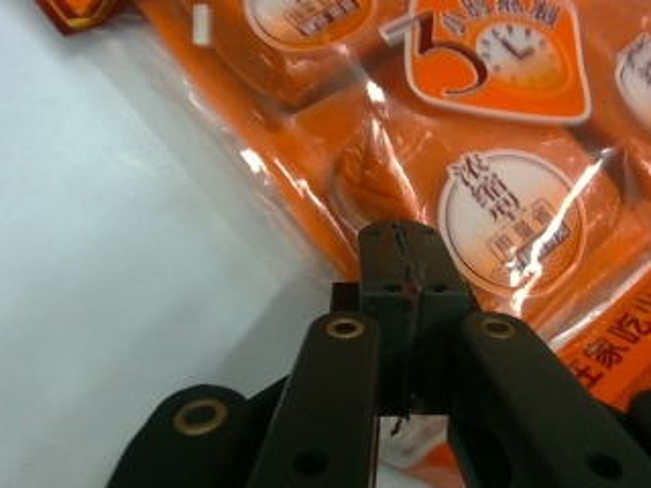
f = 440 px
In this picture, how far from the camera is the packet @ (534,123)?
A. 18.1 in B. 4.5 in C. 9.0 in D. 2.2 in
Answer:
B. 4.5 in
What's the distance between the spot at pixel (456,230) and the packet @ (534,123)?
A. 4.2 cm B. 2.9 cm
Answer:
A. 4.2 cm
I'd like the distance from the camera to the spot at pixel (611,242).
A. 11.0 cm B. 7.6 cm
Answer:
A. 11.0 cm
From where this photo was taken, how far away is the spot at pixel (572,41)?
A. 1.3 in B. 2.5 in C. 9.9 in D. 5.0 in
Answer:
D. 5.0 in
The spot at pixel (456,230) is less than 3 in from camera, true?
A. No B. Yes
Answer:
A. No
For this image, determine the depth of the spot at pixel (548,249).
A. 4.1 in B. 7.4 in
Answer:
A. 4.1 in
